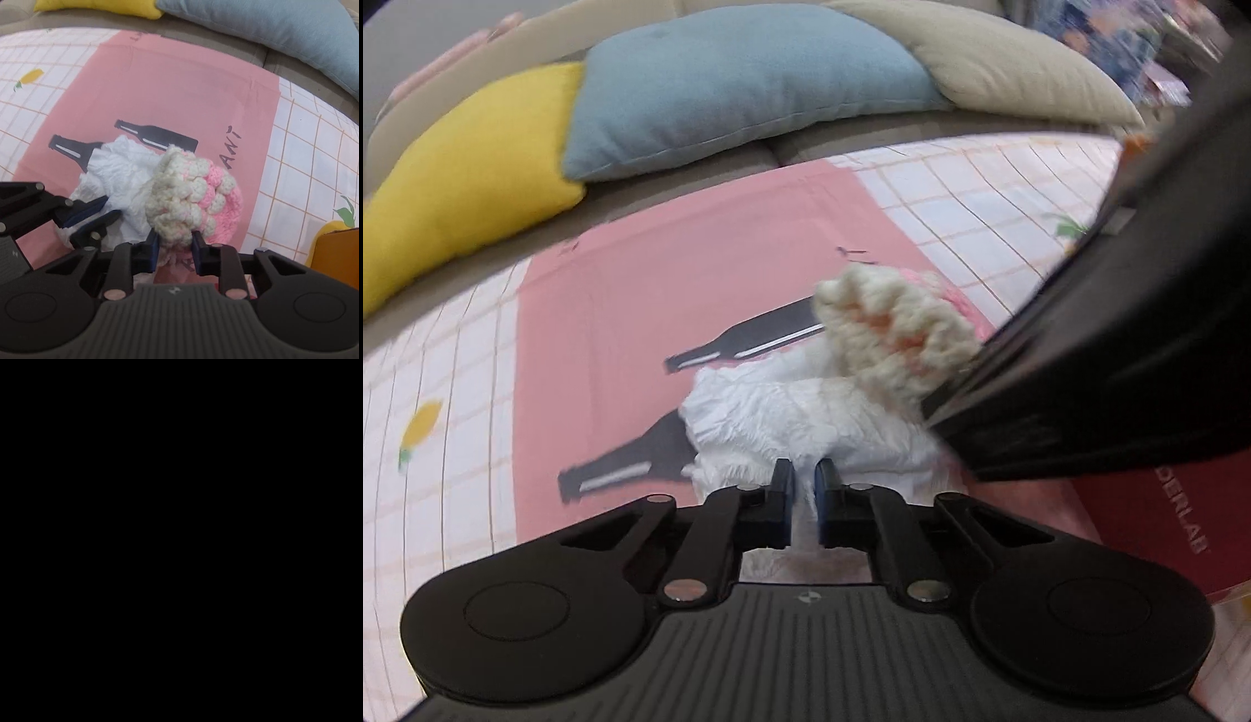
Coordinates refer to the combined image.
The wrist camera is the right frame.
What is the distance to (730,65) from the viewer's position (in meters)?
0.331

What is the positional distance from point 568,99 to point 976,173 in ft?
1.525

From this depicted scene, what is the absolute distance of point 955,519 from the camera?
0.083 m

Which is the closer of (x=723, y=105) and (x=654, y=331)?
(x=654, y=331)

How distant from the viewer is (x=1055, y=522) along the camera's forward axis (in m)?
0.162

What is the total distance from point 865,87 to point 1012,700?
0.484 metres

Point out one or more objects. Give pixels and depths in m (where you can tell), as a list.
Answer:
- crumpled white cloth (807, 415): 0.153 m
- sofa (733, 173)
- blue cushion (739, 83): 0.330 m
- yellow cushion (470, 167)

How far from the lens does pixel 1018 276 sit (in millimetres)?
258

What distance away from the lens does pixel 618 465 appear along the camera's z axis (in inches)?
7.63

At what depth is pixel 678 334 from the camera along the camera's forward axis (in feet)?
0.787

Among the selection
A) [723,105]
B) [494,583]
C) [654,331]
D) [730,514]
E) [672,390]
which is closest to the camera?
[494,583]

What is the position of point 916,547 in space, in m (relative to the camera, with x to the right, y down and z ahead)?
(0.020, 0.034, 0.073)

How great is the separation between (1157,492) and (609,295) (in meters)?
0.329

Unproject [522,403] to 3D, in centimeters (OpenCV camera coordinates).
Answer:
(-18.2, 2.0, 21.8)

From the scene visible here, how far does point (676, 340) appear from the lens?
23.8 centimetres

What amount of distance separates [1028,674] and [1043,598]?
0.056 ft

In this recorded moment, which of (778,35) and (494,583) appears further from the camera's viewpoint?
(778,35)

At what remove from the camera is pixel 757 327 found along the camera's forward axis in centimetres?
23.9
